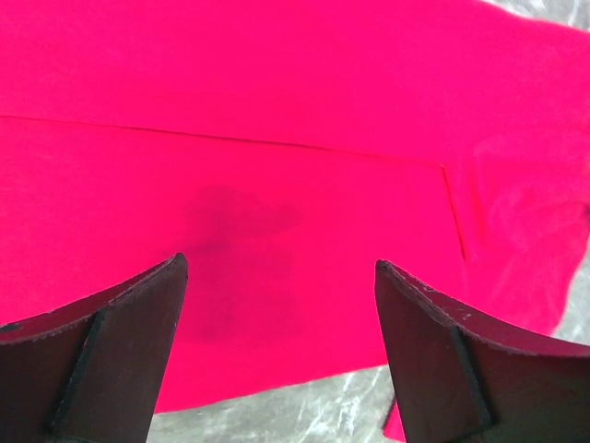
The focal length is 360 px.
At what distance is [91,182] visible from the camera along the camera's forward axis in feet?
0.696

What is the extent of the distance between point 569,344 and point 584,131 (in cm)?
41.7

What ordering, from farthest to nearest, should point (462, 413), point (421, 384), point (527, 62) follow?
point (527, 62) → point (421, 384) → point (462, 413)

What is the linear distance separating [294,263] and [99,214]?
13.6cm

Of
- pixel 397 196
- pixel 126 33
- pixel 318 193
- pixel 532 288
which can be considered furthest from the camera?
pixel 532 288

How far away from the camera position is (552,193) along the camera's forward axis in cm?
36.6

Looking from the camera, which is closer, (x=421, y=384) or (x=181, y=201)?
(x=421, y=384)

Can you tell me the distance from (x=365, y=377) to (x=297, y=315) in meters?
0.100

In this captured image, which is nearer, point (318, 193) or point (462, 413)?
point (462, 413)

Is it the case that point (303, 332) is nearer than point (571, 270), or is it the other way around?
point (303, 332)

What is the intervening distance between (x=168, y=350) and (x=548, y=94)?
39.7 centimetres

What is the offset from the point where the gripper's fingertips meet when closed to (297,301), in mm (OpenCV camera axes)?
(9, 42, 131)

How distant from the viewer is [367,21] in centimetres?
26.0

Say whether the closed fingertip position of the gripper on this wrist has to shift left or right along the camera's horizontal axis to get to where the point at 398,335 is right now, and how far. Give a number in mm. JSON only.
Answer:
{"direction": "right", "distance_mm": 39}

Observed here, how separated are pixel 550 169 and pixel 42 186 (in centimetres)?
43.6

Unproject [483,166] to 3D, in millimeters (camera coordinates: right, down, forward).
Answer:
(172, -52, 325)

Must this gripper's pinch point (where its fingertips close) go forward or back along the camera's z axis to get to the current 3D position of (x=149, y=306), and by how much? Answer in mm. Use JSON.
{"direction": "back", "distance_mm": 37}

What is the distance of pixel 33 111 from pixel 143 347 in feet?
0.533

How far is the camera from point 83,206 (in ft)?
0.698

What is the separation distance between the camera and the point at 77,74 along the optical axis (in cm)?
19.9

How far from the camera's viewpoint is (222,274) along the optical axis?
25.3 cm

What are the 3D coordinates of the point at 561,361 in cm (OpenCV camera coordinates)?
(3.4, 1.7, 4.5)

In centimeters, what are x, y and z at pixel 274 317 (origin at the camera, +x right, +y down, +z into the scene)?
(-1.5, 7.1, 27.5)

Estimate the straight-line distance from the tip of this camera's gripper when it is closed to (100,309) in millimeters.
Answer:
74

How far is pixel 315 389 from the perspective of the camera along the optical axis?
0.998ft

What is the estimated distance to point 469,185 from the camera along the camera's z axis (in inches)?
12.72

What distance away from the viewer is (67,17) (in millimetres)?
193
